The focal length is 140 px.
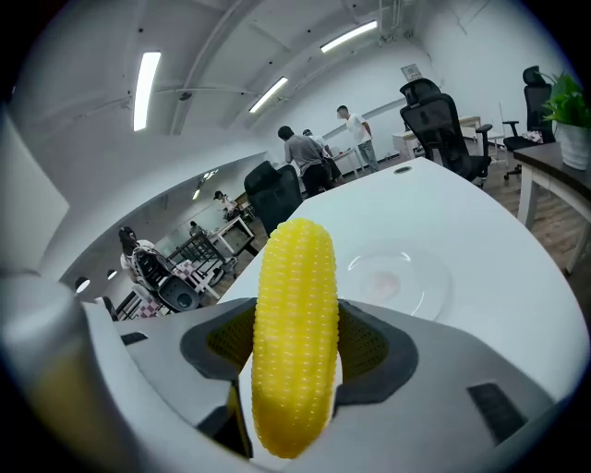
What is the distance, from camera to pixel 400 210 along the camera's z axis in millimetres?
258

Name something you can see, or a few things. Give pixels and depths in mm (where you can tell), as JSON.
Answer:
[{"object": "clear glass plate", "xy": [411, 278]}, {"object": "yellow corn cob", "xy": [294, 333], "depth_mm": 72}]

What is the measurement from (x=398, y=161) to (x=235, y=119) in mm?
4625

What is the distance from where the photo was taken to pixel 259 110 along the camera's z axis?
11.659 ft

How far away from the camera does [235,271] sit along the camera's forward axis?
100.21 inches

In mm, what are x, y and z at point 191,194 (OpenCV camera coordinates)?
(-4476, -1546, 5047)

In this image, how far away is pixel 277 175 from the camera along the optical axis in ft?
3.227

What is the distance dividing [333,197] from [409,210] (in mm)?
339

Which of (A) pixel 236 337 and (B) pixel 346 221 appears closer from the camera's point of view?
(A) pixel 236 337

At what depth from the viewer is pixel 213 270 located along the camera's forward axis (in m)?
2.615

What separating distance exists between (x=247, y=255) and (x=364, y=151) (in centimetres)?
329.5

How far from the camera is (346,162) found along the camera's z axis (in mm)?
3853

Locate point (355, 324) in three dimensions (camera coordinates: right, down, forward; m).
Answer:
(0.034, 0.055, 0.070)

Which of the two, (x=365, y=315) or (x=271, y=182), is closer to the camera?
(x=365, y=315)

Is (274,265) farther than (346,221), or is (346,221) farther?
(346,221)

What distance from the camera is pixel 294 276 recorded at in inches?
3.13

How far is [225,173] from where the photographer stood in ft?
19.948

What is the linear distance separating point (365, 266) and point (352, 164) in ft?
10.703
